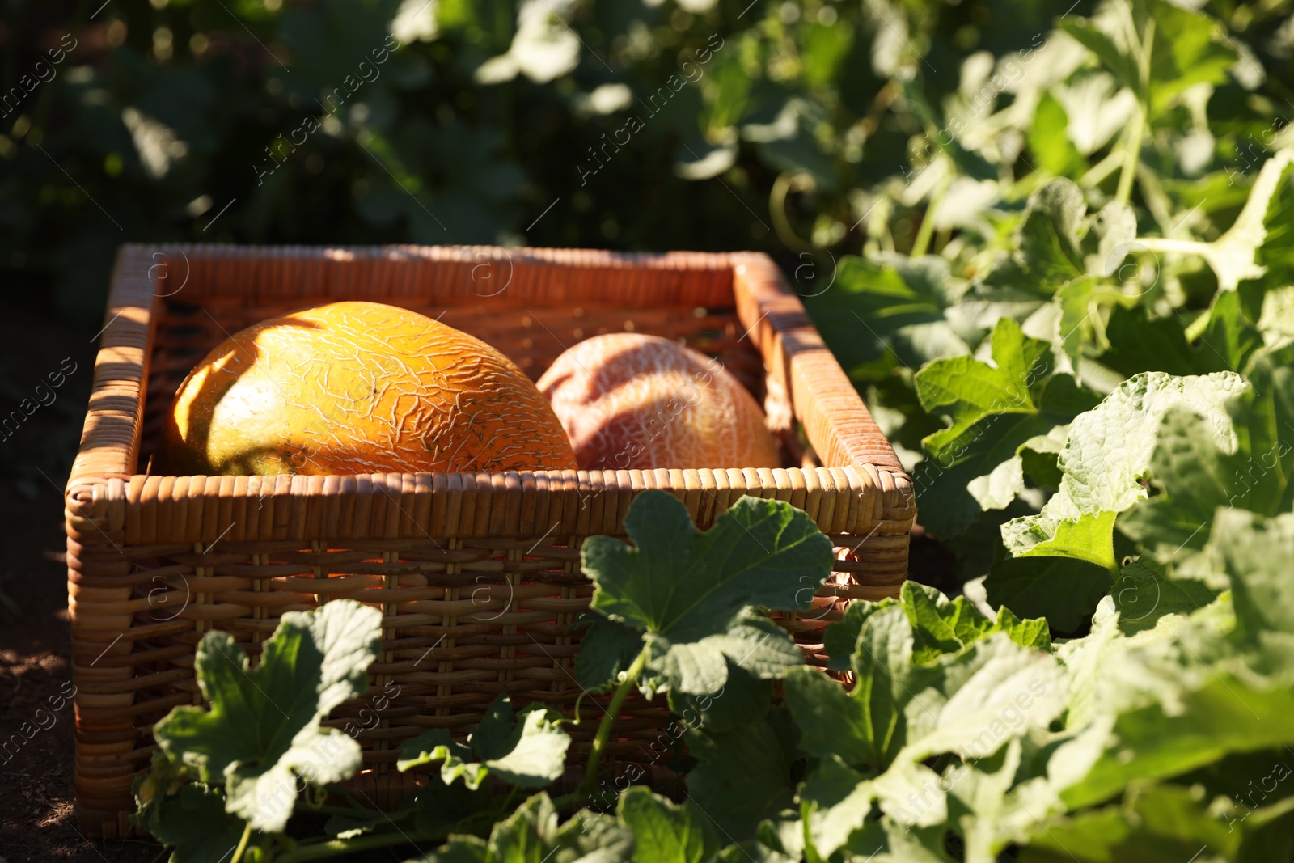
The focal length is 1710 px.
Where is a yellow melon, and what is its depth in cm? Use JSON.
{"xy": [357, 400], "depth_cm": 82.1}
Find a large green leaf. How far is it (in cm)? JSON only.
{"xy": [1116, 462], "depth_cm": 79.6}
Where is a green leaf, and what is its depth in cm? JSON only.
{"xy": [709, 586], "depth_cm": 75.0}
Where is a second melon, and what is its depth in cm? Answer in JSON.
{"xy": [655, 408], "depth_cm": 91.2}
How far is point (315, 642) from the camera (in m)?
0.714
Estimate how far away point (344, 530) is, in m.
0.745
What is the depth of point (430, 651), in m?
0.773
